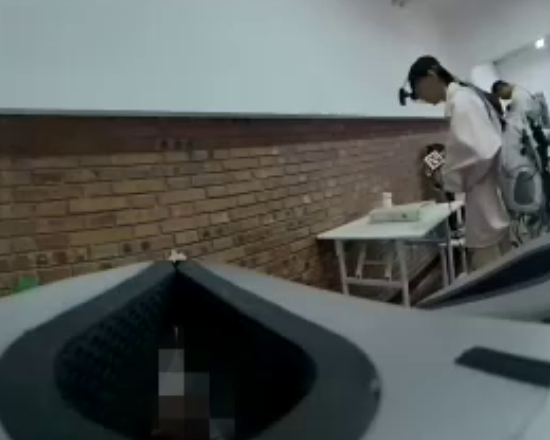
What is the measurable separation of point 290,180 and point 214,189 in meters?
0.528

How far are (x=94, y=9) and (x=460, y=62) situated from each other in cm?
545.9

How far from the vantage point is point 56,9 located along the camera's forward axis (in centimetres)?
77.7

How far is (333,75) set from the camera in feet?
6.639

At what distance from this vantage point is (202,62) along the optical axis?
126.3 centimetres

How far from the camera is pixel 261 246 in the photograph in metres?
1.674

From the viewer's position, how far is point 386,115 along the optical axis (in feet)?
8.301

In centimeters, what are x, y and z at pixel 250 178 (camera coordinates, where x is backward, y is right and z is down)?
(-164.4, -11.9, -20.5)

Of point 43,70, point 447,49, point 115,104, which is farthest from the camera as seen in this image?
point 447,49

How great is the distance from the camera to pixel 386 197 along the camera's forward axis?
7.605ft

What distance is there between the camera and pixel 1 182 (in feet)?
2.729

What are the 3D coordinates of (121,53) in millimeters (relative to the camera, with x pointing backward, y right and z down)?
(-982, -561, -608)

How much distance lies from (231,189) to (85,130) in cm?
74.3

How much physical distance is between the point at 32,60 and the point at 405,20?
406.5 centimetres

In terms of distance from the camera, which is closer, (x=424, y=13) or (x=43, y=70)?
(x=43, y=70)

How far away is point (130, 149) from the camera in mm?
1181

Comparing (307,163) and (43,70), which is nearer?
(43,70)

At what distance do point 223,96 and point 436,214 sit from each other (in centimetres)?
142.3

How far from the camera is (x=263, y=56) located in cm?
155.4

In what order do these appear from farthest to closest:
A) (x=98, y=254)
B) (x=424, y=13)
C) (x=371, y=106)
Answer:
1. (x=424, y=13)
2. (x=371, y=106)
3. (x=98, y=254)

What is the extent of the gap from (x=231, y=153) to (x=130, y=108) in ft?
2.042

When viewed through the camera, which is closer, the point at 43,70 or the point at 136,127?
the point at 43,70

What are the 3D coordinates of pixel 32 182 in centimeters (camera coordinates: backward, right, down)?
(-91.2, -83.0, -7.7)
